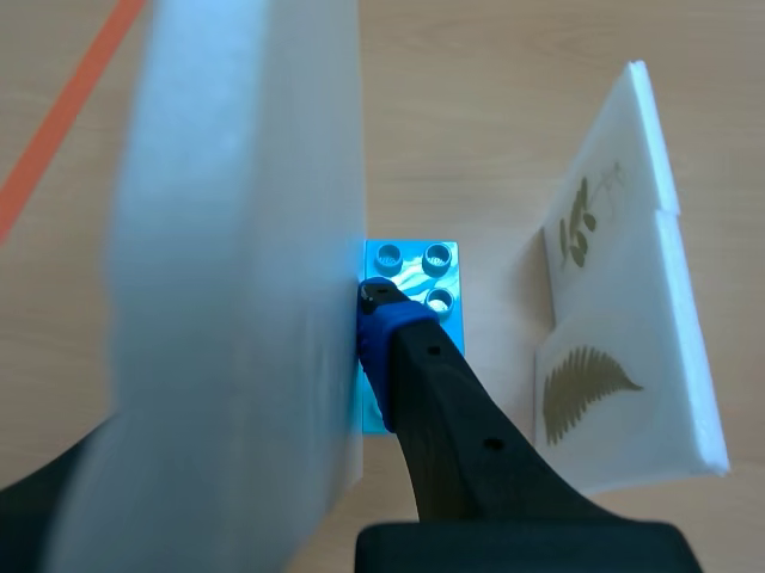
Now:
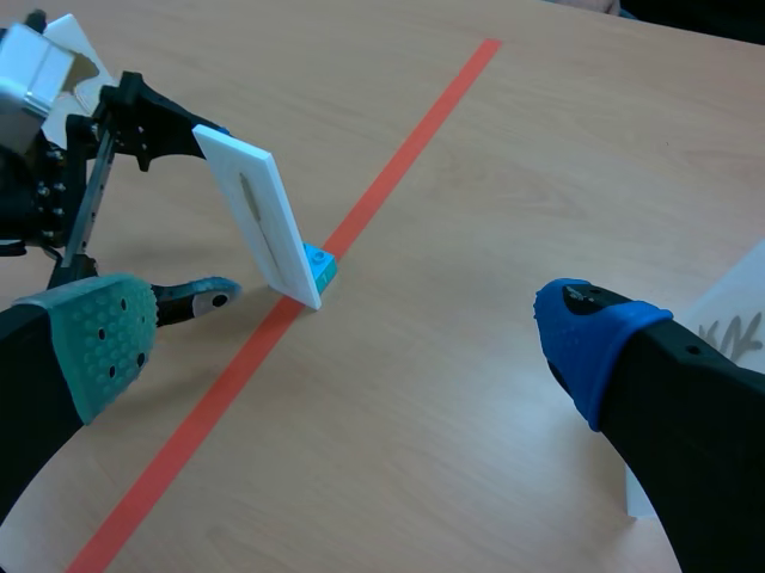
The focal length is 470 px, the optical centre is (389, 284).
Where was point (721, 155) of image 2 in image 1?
[462, 26]
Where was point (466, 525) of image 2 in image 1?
out of view
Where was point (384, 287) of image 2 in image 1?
[37, 326]
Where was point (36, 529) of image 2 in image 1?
out of view
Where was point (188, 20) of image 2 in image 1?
out of view
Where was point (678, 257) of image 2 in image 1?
[434, 163]
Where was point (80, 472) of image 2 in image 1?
out of view
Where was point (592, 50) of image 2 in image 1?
out of view
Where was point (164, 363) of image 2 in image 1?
out of view
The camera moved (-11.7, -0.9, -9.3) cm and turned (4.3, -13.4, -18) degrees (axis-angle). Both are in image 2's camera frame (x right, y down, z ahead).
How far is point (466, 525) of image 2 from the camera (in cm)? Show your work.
In image 1: out of view, so can't triangulate
Estimated depth ≈ 27.4 cm
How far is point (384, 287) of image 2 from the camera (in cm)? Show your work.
In image 1: (37, 326)
Lens distortion: small
With the camera's turn undone = (37, 326) rotated by (-4.3, 13.4, 18) degrees = (182, 272)
Shift in x = 182 − 384 = -202 px
Pixels from centre = 182 − 389 = -207 px
Depth = (focal length × move right − pixels from centre × move ahead) ÷ shift = (470 × (-11.7) − (-207) × (-9.3)) ÷ (-202) = (-5499 − 1925.1) ÷ (-202) = -7424.1 ÷ (-202) = 36.8 cm
